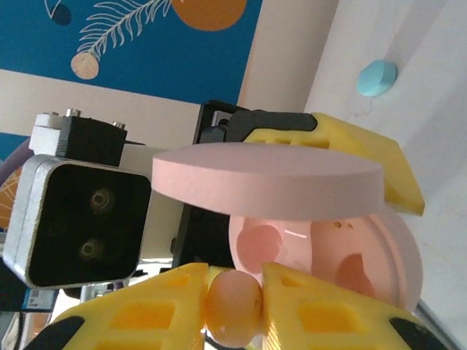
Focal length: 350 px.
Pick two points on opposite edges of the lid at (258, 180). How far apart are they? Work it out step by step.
True span ~ 5.1 cm
Endpoints: (153, 174), (383, 188)
Span in the image = sqrt((383 - 153)**2 + (188 - 174)**2) = 230 px
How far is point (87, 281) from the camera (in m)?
0.121
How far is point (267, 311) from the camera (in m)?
0.075
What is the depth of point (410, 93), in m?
0.445
